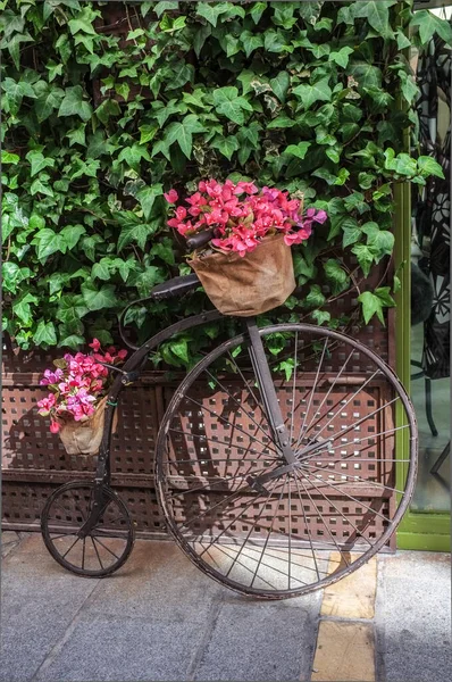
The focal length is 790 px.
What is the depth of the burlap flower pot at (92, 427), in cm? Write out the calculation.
Opposite edges: (62, 444), (117, 413)
True span ≈ 25.7 cm
Span in the image = √((117 − 62)² + (444 − 413)²) = 63 px
Depth = focal length × true span ÷ span in the image = 790 × 25.7 ÷ 63 = 322.3 cm
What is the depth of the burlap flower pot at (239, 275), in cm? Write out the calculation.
Opposite edges: (191, 268), (290, 247)
True span ≈ 36.5 cm
Span in the image = √((290 − 191)² + (268 − 247)²) = 101 px
Depth = focal length × true span ÷ span in the image = 790 × 36.5 ÷ 101 = 285.5 cm
